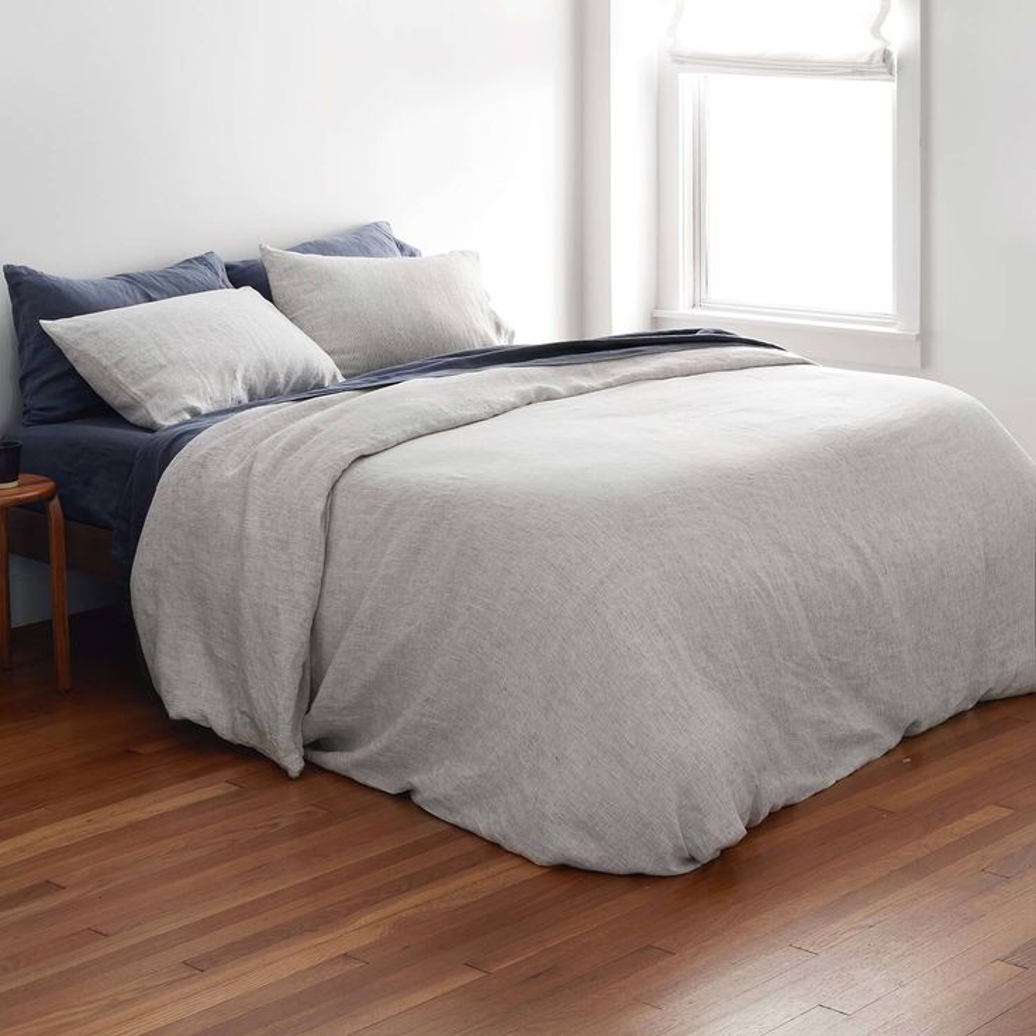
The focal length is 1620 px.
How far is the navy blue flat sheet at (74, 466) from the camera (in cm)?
384.4
